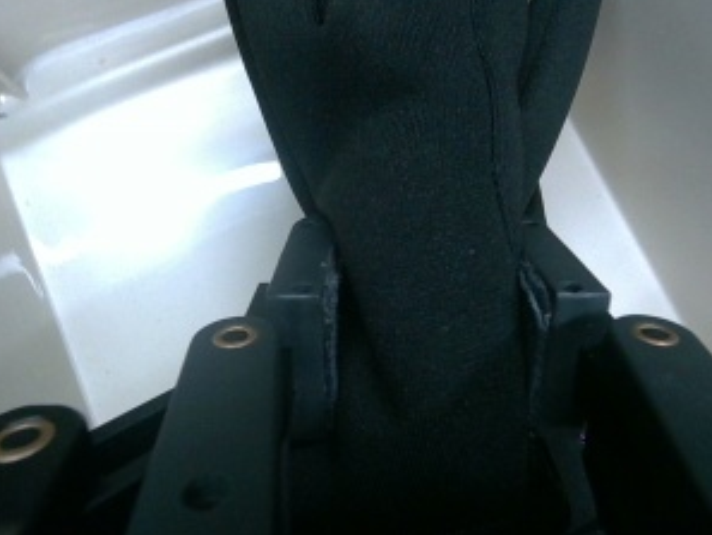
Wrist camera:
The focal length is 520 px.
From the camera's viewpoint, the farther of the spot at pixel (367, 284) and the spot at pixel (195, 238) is the spot at pixel (195, 238).
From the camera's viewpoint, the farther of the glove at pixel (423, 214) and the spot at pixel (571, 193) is the spot at pixel (571, 193).
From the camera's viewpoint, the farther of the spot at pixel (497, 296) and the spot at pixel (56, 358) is the spot at pixel (56, 358).
